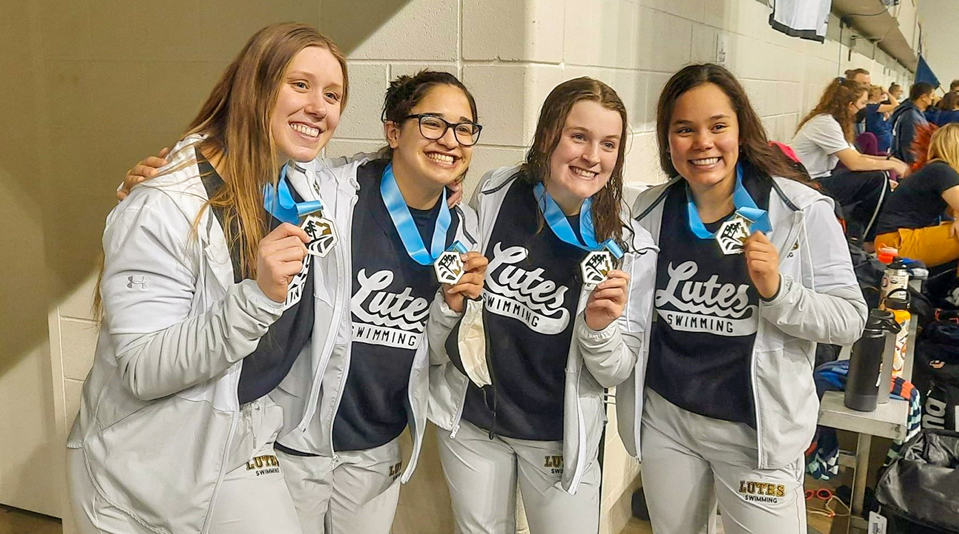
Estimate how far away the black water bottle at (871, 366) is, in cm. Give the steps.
Edges: (880, 309), (863, 411)
Physical size: about 32.3 cm
Size in pixels = sqrt((880 - 863)^2 + (411 - 309)^2) = 103 px
Focal length: about 740 px
Distance = focal length * physical size / size in pixels = 740 * 32.3 / 103 = 232.1 cm
